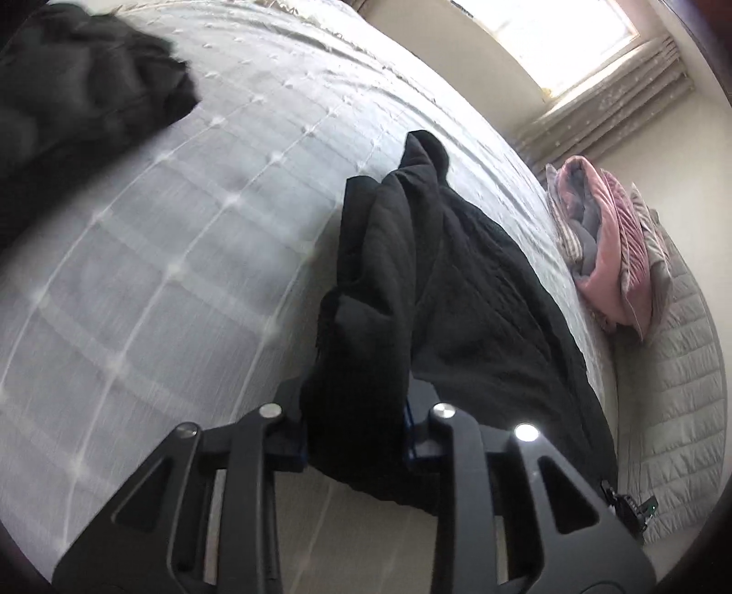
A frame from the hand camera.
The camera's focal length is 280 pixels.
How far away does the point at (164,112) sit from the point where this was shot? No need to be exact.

13 cm

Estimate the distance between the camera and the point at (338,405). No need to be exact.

8 cm

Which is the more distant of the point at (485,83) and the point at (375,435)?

The point at (485,83)

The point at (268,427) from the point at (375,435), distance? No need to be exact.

4 cm

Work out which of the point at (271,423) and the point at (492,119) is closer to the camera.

The point at (271,423)

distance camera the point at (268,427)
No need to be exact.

7 cm

